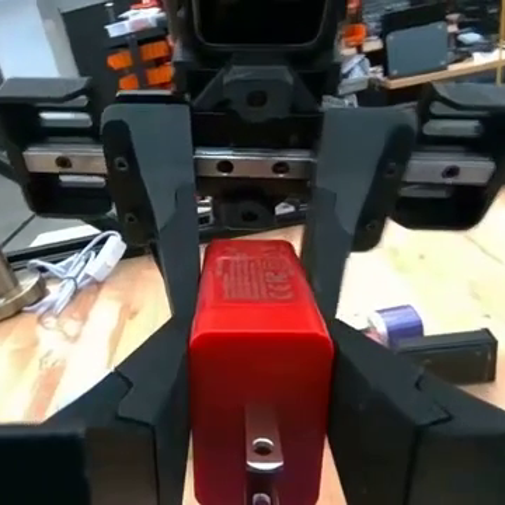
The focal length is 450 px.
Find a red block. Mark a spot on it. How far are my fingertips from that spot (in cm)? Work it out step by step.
Where the fingertips would meet: at (250, 332), depth ~ 10.9 cm
Red block: at (258, 344), depth ~ 8.3 cm
Forward = object depth - fingertip depth = 8.3 - 10.9 = -2.6 cm
Right of the fingertips ~ -0.1 cm
Down from the fingertips ~ -0.2 cm
Distance = sqrt(forward**2 + right**2 + down**2) = sqrt((-2.6)**2 + (-0.1)**2 + (-0.2)**2) = 2.6 cm
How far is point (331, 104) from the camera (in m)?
0.146
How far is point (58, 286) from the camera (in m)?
0.587
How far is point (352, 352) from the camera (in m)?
0.082
